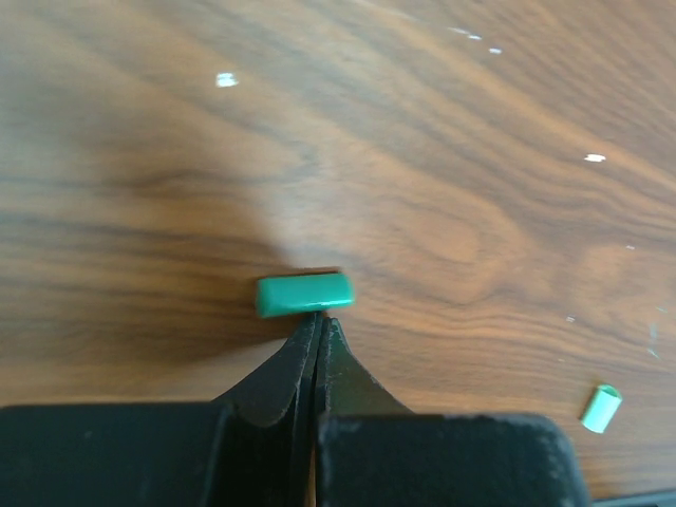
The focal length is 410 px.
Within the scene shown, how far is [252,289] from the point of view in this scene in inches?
5.32

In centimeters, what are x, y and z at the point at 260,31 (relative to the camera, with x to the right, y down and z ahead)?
(-2.2, -5.8, 10.4)

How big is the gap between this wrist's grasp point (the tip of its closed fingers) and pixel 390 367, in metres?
0.046

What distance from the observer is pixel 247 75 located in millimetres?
108

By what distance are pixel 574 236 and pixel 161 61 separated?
179 mm

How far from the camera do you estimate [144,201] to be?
0.363 feet

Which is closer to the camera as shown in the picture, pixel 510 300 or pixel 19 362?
pixel 19 362

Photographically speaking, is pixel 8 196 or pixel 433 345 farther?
pixel 433 345

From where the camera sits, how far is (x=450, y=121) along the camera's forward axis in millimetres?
137

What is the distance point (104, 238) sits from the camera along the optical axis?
11.1cm

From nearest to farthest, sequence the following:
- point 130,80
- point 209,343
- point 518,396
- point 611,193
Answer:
point 130,80 < point 209,343 < point 611,193 < point 518,396

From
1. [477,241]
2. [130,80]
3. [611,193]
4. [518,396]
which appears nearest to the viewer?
[130,80]

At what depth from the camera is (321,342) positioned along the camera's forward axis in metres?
0.119

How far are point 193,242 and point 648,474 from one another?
0.466m

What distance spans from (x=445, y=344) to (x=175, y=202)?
12.8 cm

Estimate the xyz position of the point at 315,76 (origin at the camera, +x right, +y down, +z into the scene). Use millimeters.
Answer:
(-8, -50, 114)

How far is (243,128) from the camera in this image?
11.3 centimetres

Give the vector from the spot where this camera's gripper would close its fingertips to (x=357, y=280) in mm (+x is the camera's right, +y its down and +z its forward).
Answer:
(13, -16, 2)

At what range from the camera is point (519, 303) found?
0.634ft

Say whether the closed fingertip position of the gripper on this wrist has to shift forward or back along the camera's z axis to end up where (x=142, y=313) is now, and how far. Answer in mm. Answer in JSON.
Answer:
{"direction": "back", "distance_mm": 24}

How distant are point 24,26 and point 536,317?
0.215 m

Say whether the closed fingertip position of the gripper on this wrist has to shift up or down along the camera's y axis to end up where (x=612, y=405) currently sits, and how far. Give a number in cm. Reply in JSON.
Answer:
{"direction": "down", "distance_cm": 7.0}

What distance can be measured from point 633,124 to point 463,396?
5.74 inches

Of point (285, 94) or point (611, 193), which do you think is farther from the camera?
point (611, 193)

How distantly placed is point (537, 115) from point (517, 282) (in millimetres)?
73

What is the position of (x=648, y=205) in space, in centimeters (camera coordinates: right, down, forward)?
(15.0, -2.5, 20.1)

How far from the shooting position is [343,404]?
0.078m
